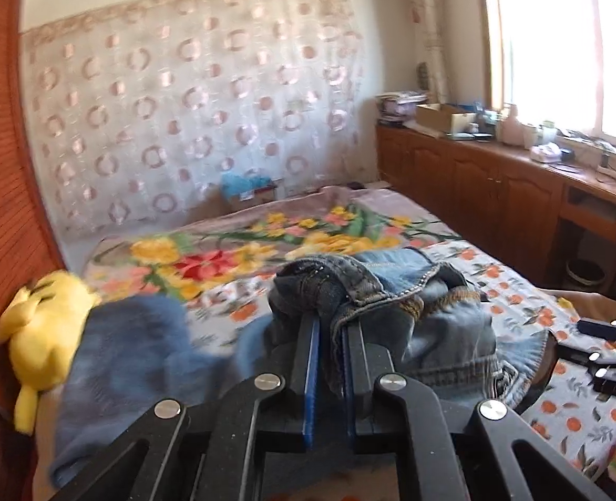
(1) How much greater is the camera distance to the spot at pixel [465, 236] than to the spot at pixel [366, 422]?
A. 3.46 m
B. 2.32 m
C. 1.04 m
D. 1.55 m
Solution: D
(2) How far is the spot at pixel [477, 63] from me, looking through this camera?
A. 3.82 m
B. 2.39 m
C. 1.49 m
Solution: C
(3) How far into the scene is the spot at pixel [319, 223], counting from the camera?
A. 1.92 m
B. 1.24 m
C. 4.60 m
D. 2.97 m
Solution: B
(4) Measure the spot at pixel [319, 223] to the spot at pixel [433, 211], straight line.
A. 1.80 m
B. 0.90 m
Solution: B
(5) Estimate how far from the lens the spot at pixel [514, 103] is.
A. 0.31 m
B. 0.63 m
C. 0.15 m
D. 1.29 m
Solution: D
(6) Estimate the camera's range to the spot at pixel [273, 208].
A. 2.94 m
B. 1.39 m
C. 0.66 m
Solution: B
